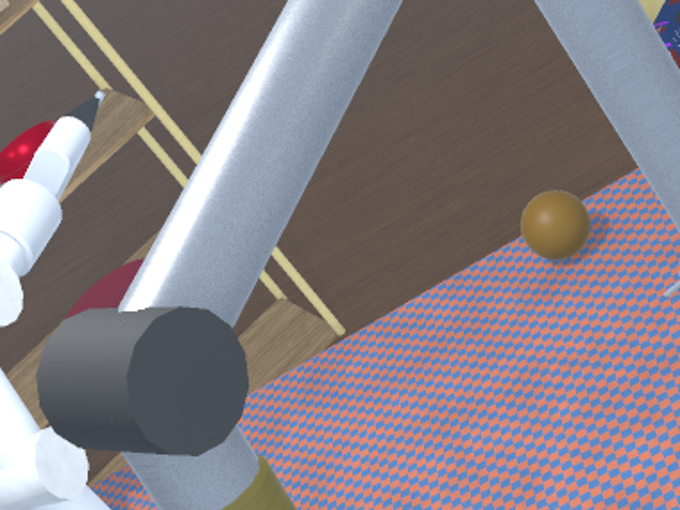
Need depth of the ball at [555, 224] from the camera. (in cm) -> 169
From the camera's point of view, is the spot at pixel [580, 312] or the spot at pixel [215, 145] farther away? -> spot at pixel [580, 312]
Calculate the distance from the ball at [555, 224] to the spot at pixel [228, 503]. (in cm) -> 84
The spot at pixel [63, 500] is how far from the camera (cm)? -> 166
